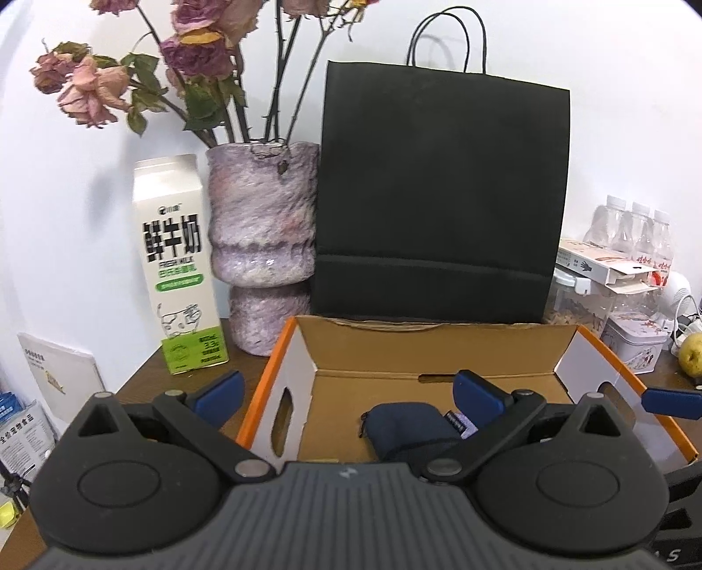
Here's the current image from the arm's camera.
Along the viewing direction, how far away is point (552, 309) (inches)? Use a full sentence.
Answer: The z-distance from the camera to point (552, 309) is 12.8in.
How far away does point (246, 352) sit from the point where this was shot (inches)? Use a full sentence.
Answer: Point (246, 352) is at a depth of 14.9in.
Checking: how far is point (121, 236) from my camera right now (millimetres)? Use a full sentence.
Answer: From the viewpoint of this photo, point (121, 236) is 456mm away.
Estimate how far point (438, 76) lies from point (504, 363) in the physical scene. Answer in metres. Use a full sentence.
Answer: Point (438, 76) lies at a distance from point (504, 363) of about 0.309m.
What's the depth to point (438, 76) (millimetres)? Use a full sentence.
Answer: Point (438, 76) appears at a camera distance of 257mm.
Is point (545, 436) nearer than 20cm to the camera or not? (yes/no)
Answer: Yes.
